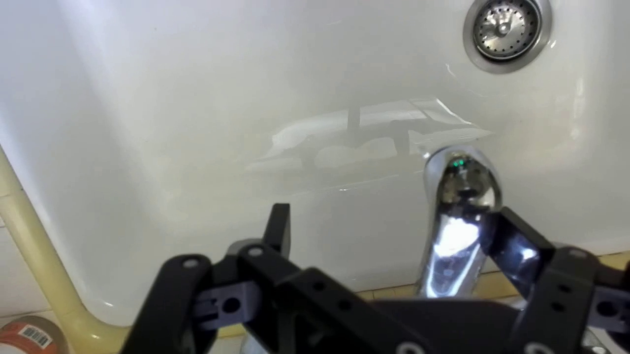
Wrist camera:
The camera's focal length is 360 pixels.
1. Is the chrome faucet spout at less than 20 centimetres from the camera? True or false? It may not be in the frame, in which case answer "N/A".
true
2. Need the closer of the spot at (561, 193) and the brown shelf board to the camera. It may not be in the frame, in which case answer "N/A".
N/A
3. What distance separates the spot at (504, 158) from the camera?
52.5 centimetres
4. If I'm looking through this camera, how far away is the spot at (225, 44)?
48.6 centimetres
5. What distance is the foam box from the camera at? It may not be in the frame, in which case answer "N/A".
N/A
